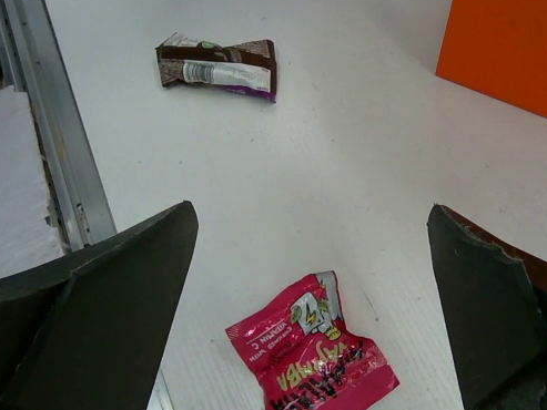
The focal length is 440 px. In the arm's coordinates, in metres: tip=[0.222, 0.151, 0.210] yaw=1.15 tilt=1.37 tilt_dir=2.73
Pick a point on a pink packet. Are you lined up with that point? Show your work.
Pink packet: pixel (321, 373)
Spot straight below the gripper: (331, 309)
Error right in the image ≈ -0.007 m
Error up in the image ≈ -0.043 m
Image right, in the arm's axes = (cos(yaw), sin(yaw)) = (cos(1.15), sin(1.15)) = (0.408, 0.913)
Image up, in the arm's axes = (-sin(yaw), cos(yaw)) = (-0.913, 0.408)
Move = error right × image right + error up × image up = -0.007 × (0.408, 0.913) + (-0.043) × (-0.913, 0.408) = (0.036, -0.024) m
New position = tip + move = (0.222, 0.151) + (0.036, -0.024) = (0.258, 0.127) m
Length of the move = √(0.036² + (-0.024)²) = 0.043 m
Lined up (within 0.02 m)? 0.043 ≥ 0.02, so no
